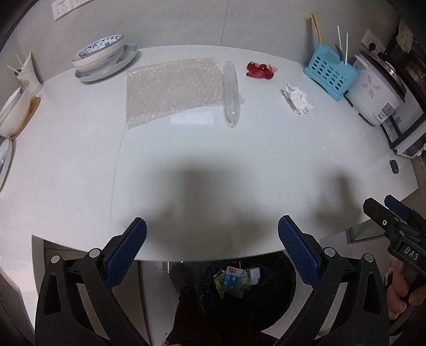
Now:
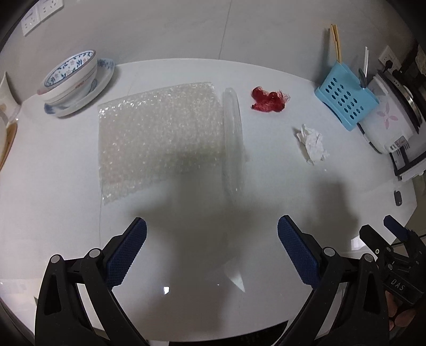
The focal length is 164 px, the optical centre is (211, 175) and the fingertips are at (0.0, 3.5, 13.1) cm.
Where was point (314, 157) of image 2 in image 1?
[299, 106]
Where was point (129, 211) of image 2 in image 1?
[147, 138]
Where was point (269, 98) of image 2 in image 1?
[259, 68]
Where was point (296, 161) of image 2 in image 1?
[284, 111]
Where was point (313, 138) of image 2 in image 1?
[297, 94]
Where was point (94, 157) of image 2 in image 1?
[122, 102]
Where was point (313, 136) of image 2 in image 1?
[296, 93]
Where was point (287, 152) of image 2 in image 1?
[276, 104]
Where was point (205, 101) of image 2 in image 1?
[209, 69]
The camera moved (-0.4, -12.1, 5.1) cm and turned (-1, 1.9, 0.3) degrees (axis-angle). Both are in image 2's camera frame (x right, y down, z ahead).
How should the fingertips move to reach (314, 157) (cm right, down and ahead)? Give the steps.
Same point in image 1: (299, 106)
Lens distortion: too large to triangulate
Depth ≈ 24.4 cm
Right of the camera ≈ 17.9 cm
Down from the camera ≈ -3.1 cm
From the fingertips = (right, down, depth) - fingertips = (17.9, -3.1, 24.4) - (0.0, 3.5, 13.1) = (17.9, -6.6, 11.3) cm
If I closed now, would that point be between the fingertips? no
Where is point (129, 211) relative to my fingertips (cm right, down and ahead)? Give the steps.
Same point in image 1: (147, 138)
Lens distortion: too large to triangulate
Depth ≈ 19.0 cm
Right of the camera ≈ -10.6 cm
Down from the camera ≈ 4.7 cm
From the fingertips = (right, down, depth) - fingertips = (-10.6, 4.7, 19.0) - (0.0, 3.5, 13.1) = (-10.6, 1.2, 5.9) cm
If I closed now, would that point be between the fingertips? no
